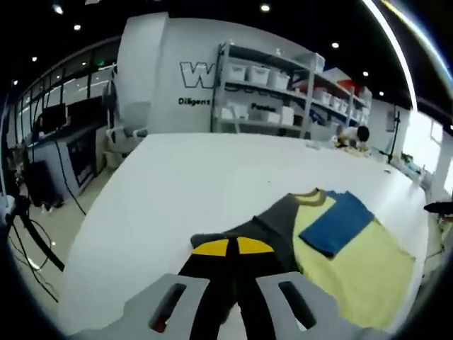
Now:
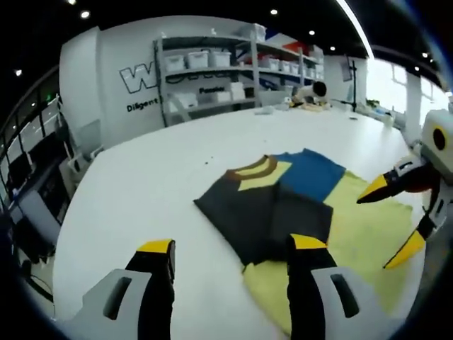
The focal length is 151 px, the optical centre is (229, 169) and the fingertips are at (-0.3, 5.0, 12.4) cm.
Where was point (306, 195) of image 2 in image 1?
[340, 230]
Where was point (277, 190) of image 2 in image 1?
[322, 221]
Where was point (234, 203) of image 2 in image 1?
[289, 225]
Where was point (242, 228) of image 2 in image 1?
[288, 250]
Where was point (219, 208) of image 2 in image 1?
[276, 227]
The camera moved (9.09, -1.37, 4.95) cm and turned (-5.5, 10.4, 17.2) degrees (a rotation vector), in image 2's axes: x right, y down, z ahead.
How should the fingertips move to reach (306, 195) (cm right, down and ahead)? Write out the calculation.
Match in image 1: (340, 230)
Lens distortion: too large to triangulate
Estimated depth ~ 25.0 cm
Right of the camera ~ 14.2 cm
Down from the camera ~ 4.7 cm
From the fingertips = (right, down, depth) - fingertips = (14.2, 4.7, 25.0) - (-0.3, 5.0, 12.4) = (14.5, -0.3, 12.6) cm
Is that point where the fingertips would close? no
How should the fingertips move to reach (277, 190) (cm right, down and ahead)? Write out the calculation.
Match in image 1: (322, 221)
Lens distortion: too large to triangulate
Estimated depth ~ 26.9 cm
Right of the camera ~ 8.9 cm
Down from the camera ~ 3.8 cm
From the fingertips = (right, down, depth) - fingertips = (8.9, 3.8, 26.9) - (-0.3, 5.0, 12.4) = (9.2, -1.2, 14.5) cm
Is that point where the fingertips would close? no
